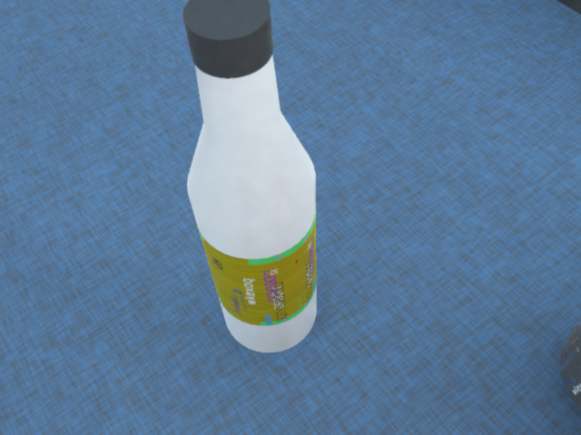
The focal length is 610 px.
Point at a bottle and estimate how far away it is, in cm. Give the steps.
Location: (251, 179)
Edge pixels: (188, 177), (314, 174)
Apparent size = √((314 − 188)² + (177 − 174)²) = 126 px
Real size ≈ 5.7 cm
Depth = focal length × real size / apparent size = 610 × 5.7 / 126 = 27.6 cm
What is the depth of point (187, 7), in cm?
21.2
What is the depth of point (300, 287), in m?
0.330
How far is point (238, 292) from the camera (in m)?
0.321
